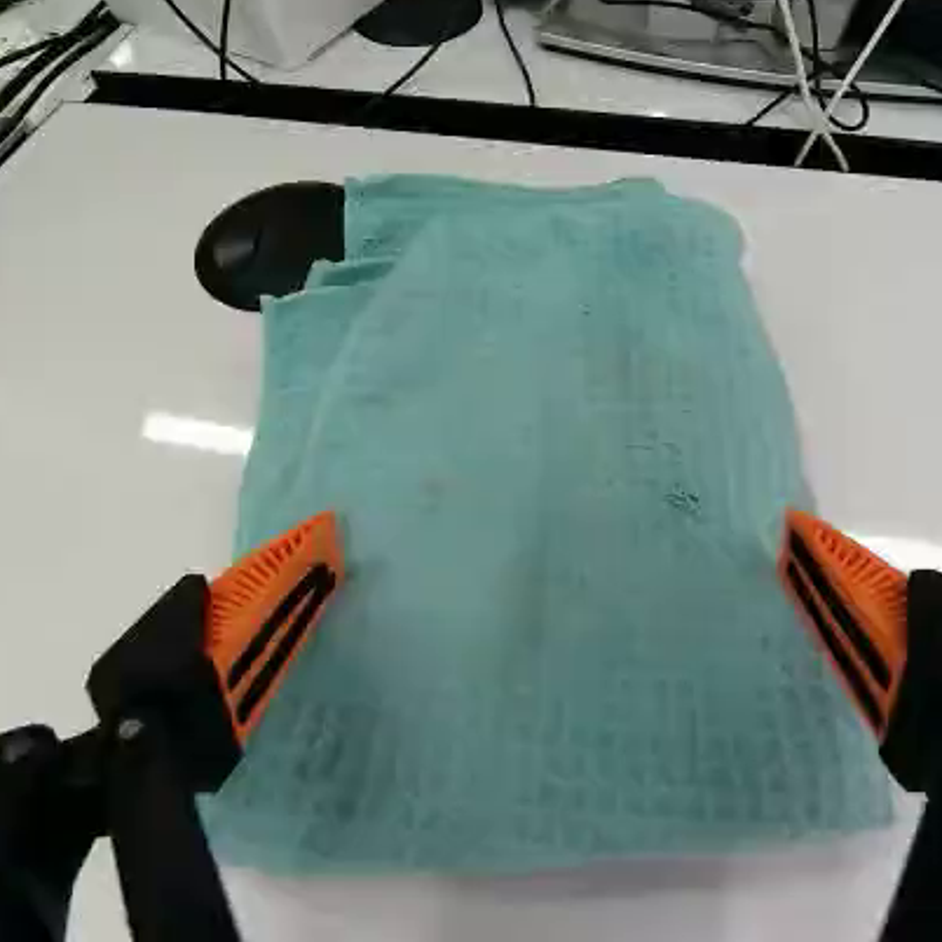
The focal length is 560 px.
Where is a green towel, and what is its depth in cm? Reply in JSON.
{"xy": [561, 666], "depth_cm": 16.7}
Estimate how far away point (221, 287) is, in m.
0.261
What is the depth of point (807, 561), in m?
0.162
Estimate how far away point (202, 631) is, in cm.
11.5
